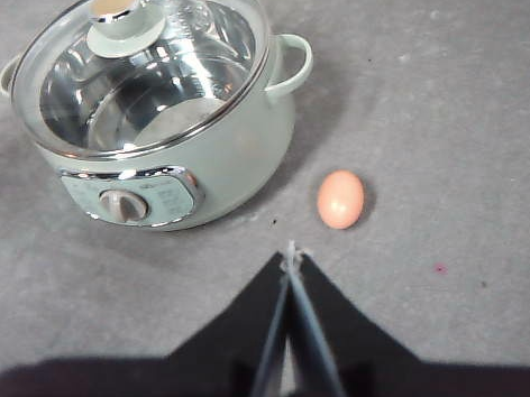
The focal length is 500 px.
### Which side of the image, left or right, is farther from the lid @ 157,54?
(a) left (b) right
b

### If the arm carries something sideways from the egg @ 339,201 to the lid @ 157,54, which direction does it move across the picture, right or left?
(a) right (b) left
b

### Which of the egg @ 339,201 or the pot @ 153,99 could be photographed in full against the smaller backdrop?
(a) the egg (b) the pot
a

